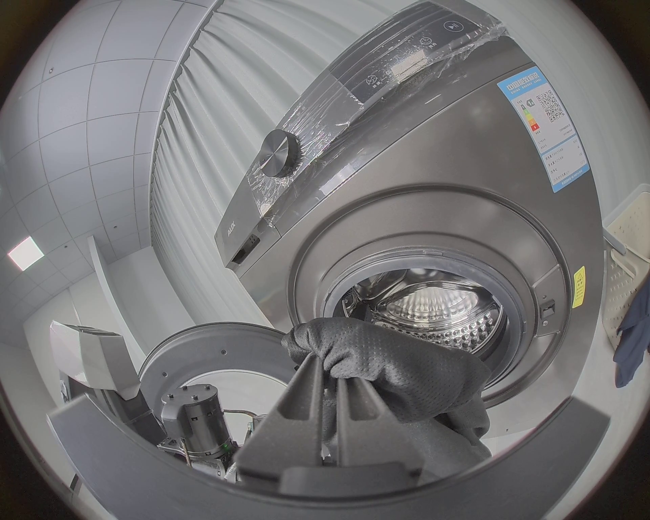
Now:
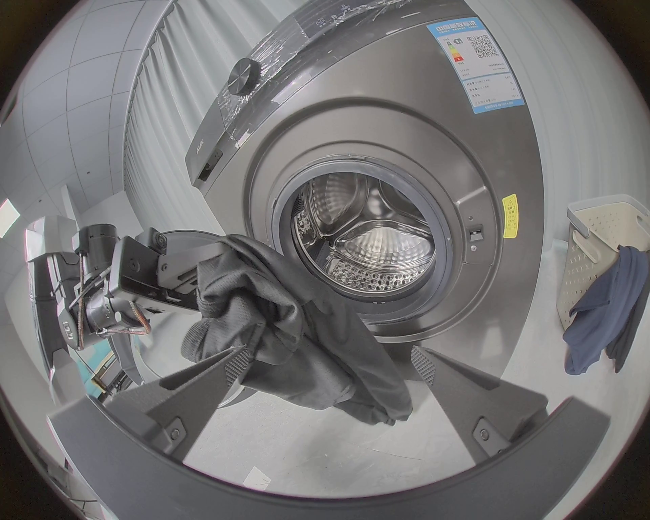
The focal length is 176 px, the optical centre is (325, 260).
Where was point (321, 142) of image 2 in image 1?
[382, 233]
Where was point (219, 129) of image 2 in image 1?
[253, 215]
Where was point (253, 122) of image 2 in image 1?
[296, 209]
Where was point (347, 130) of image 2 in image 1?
[414, 220]
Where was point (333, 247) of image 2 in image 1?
[375, 310]
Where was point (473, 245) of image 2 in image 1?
[545, 320]
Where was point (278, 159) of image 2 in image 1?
[329, 250]
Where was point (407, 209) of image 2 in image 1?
hidden
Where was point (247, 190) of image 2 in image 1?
[291, 279]
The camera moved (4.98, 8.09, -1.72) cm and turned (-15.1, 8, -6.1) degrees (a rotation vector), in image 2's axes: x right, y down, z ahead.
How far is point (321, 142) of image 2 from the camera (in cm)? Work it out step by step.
In image 1: (382, 233)
Lens distortion: too large to triangulate
Estimated depth ≈ 20.8 cm
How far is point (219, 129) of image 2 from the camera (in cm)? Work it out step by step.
In image 1: (253, 215)
Lens distortion: too large to triangulate
Estimated depth ≈ 23.3 cm
